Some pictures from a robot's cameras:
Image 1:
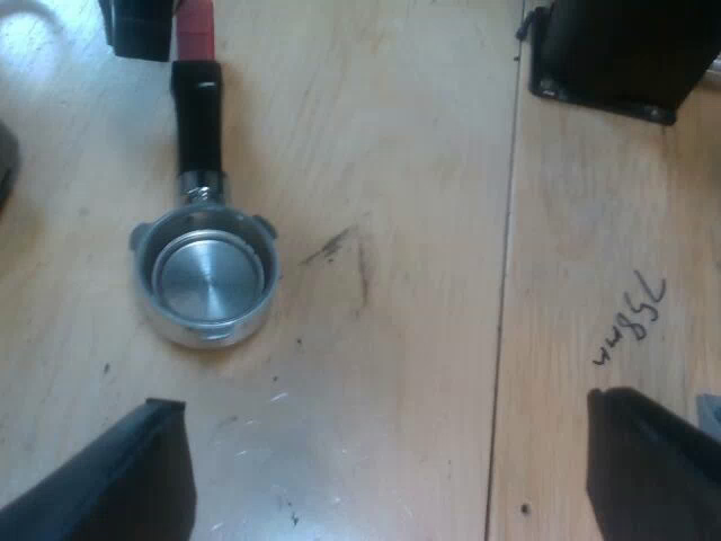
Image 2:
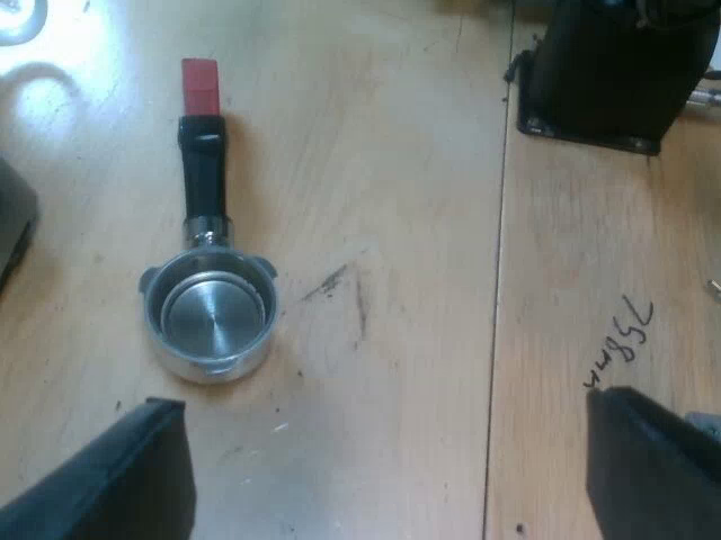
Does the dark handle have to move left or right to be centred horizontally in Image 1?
right
